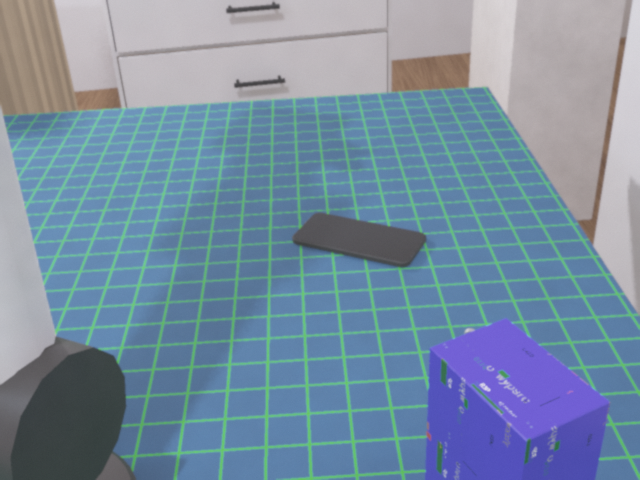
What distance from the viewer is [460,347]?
489 millimetres

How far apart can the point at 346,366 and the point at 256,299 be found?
149 mm

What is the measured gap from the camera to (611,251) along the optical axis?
4.811 ft

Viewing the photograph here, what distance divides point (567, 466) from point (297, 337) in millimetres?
372

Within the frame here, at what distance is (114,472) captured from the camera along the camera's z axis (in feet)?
1.954

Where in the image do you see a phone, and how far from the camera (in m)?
(360, 239), 0.924 m

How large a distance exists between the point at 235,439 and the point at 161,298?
0.778ft

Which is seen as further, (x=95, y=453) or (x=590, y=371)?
(x=590, y=371)

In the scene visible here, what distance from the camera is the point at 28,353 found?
47.0 cm

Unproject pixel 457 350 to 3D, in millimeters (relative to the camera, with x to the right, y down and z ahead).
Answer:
(86, 69, 487)

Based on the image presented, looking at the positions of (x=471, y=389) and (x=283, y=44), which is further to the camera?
(x=283, y=44)

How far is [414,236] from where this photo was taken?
0.924 m

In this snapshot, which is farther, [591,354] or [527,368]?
[591,354]

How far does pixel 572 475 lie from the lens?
1.511ft

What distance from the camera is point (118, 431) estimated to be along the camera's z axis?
1.775 feet

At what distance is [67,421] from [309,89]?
1411 mm

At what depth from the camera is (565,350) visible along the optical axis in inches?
29.42

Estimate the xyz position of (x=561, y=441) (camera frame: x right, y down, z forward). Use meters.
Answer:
(0.136, 0.113, 0.437)
